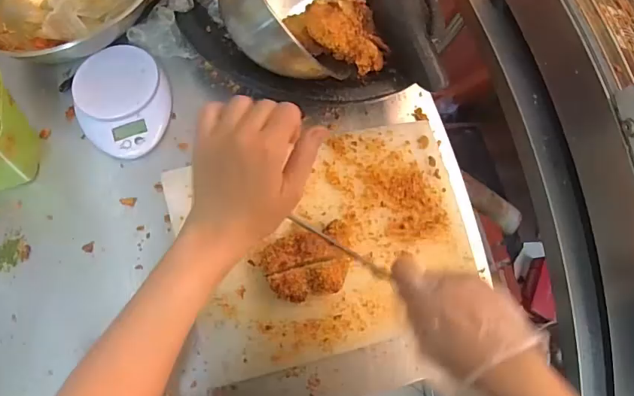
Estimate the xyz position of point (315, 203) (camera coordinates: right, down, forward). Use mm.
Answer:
(-2, 6, 535)

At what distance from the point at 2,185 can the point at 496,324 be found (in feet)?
1.80

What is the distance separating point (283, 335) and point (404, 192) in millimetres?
225

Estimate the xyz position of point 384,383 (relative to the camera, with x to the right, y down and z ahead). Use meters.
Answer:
(0.088, 0.218, 0.528)

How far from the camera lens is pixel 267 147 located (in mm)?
336

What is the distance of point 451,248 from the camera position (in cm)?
55.2

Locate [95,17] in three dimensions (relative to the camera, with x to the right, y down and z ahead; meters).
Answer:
(-0.279, -0.262, 0.546)

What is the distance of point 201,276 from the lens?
0.34 metres

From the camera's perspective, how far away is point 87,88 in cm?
49.7

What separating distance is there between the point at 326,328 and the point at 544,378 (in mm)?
262

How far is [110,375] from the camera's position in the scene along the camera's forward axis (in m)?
0.29

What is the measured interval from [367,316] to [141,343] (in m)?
0.28

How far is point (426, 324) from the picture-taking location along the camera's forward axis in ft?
1.11

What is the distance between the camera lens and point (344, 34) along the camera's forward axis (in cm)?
51.0

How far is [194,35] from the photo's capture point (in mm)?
519

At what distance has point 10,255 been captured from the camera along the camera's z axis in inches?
18.03
